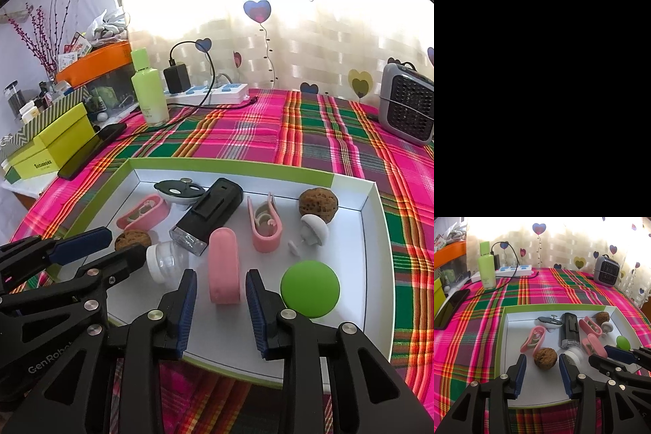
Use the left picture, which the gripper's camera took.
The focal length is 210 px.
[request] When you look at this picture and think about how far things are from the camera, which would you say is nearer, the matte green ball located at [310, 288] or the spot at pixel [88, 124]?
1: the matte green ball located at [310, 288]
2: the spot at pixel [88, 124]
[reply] 1
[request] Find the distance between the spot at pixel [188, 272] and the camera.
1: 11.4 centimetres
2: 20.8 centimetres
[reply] 1
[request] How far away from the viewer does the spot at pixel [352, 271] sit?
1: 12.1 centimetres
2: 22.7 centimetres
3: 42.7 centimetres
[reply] 1
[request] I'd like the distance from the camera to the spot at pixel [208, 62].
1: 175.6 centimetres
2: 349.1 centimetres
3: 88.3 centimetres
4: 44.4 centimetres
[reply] 4
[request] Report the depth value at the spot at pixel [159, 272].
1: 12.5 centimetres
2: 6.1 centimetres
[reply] 1
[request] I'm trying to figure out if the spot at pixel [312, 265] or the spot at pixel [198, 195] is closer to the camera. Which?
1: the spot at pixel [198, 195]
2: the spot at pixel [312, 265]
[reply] 2
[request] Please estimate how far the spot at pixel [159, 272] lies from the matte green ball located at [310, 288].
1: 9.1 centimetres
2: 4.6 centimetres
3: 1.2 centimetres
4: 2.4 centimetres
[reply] 1
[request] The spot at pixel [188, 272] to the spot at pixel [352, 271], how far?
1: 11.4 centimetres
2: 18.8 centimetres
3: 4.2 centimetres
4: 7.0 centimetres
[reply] 1
